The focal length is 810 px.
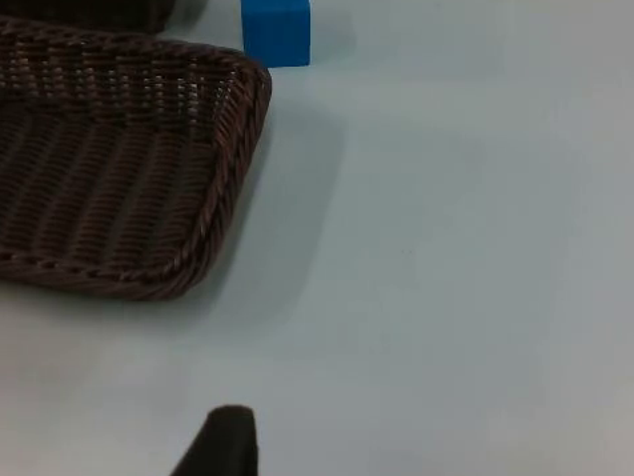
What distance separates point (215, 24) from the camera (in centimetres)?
63.7

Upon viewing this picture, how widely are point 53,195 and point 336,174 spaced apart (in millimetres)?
180

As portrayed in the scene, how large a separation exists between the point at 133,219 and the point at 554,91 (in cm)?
31.5

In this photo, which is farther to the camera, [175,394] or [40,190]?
[40,190]

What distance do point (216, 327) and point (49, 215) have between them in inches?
4.99

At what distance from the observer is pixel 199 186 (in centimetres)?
50.5

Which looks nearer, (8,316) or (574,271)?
(8,316)

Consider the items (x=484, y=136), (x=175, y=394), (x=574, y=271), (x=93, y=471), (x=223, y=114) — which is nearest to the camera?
(x=93, y=471)

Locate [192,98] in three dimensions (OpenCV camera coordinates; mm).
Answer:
(-81, -91, 524)

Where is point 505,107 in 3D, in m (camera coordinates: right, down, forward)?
(0.133, -0.092, 0.581)

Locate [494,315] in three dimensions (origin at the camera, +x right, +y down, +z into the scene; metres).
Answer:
(0.101, 0.044, 0.464)

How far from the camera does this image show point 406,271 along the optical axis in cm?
48.3

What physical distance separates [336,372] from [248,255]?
0.315ft

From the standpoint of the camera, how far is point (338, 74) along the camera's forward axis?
0.602 metres

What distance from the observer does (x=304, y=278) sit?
47.9 centimetres

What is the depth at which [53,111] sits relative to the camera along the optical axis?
0.544 m

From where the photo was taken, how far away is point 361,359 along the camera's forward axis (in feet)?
1.455

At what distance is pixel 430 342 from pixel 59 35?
304mm

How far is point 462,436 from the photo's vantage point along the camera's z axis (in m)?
0.415

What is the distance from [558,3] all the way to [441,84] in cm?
14.5

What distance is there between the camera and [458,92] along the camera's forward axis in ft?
1.935

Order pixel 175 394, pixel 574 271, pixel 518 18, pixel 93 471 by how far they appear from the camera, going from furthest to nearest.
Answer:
pixel 518 18, pixel 574 271, pixel 175 394, pixel 93 471

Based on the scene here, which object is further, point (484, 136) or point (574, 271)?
point (484, 136)
